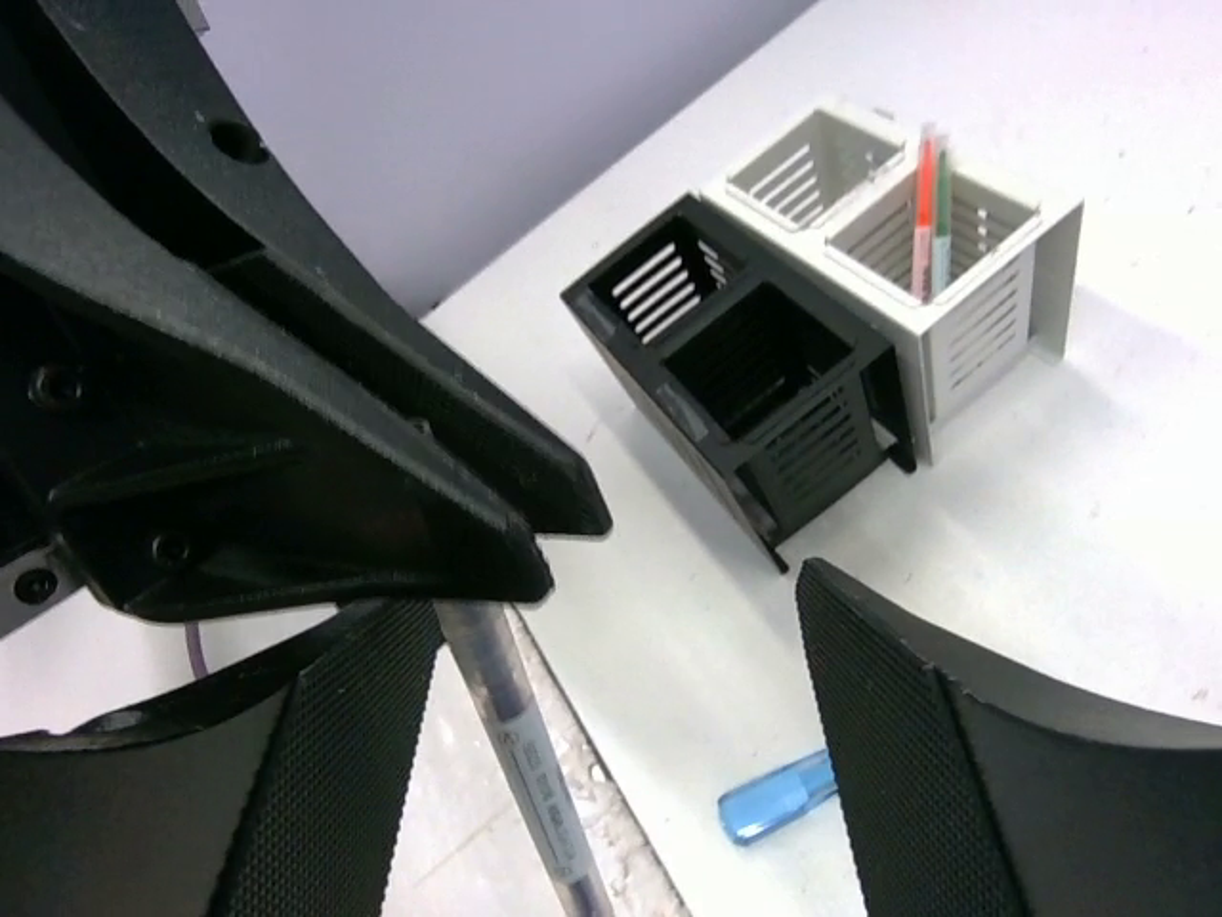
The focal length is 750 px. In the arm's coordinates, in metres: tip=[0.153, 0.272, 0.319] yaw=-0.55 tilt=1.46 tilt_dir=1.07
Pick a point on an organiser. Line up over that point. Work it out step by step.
Organiser: pixel (802, 362)
Spot straight below the gripper: (619, 560)
Offset right in the image ≈ 0.013 m
Offset up in the image ≈ 0.239 m
Image right, in the arm's axes = (cos(yaw), sin(yaw)) = (cos(-0.55), sin(-0.55)) = (0.853, -0.523)
Image up, in the arm's axes = (-sin(yaw), cos(yaw)) = (0.523, 0.853)
Move = offset right × image right + offset up × image up = 0.013 × (0.853, -0.523) + 0.239 × (0.523, 0.853) = (0.136, 0.197) m
Target = tip + move = (0.153, 0.272) + (0.136, 0.197) = (0.289, 0.469) m
Length of the move = √(0.136² + 0.197²) = 0.239 m
Lined up already (within 0.02 m)? 0.239 ≥ 0.02, so no
